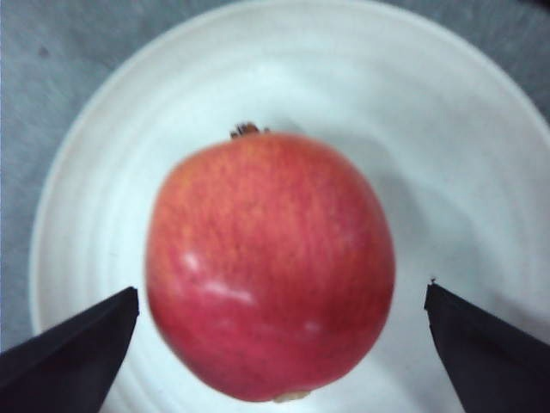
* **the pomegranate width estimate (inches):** 2.7
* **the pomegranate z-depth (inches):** 3.6
